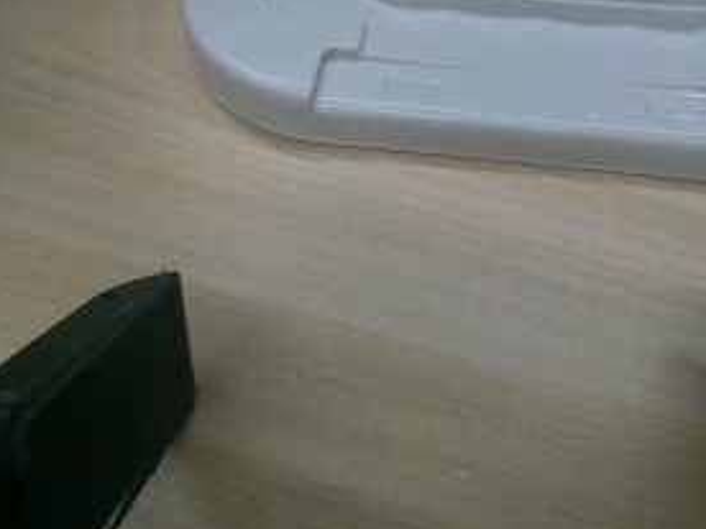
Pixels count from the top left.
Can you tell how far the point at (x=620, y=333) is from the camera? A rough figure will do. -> It's roughly 97 millimeters from the lens.
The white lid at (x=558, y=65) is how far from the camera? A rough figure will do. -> Maybe 117 millimeters.
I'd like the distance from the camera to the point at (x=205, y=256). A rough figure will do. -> It's about 113 millimeters away.
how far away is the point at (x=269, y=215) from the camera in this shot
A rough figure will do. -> The point at (x=269, y=215) sits about 116 millimeters away.
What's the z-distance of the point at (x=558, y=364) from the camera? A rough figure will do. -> 96 millimeters, roughly.
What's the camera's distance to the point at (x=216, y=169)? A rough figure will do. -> Roughly 122 millimeters.
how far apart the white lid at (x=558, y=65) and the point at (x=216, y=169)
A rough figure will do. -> Approximately 78 millimeters.
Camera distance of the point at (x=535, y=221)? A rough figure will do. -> I'd estimate 109 millimeters.
